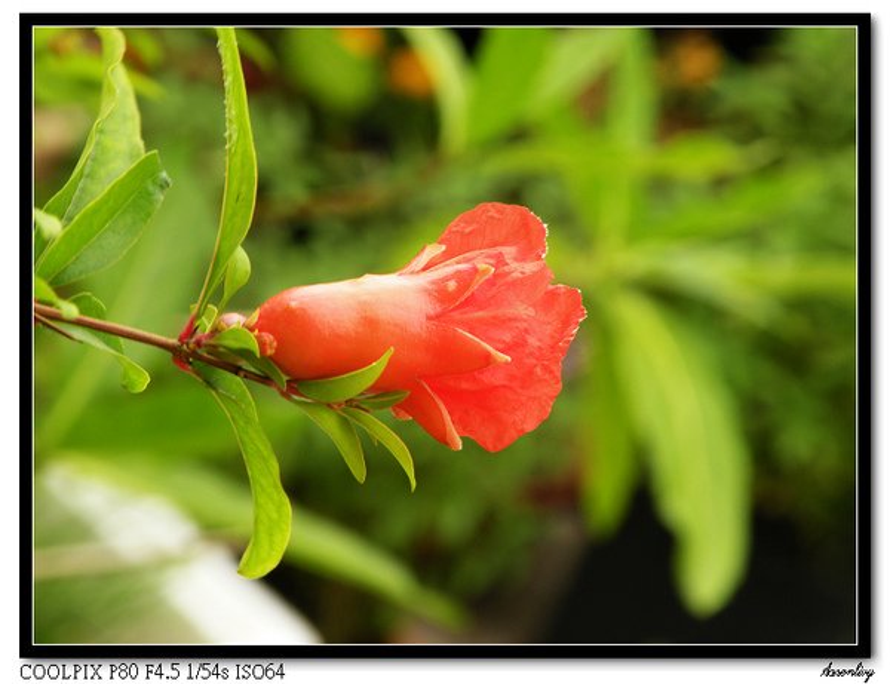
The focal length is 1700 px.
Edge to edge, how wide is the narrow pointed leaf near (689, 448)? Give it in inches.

roughly 1.1 inches

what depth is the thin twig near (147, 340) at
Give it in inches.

Around 9.3 inches.

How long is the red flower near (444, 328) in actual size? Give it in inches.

About 1.8 inches.

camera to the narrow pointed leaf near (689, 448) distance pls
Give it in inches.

It's roughly 19.5 inches from the lens.

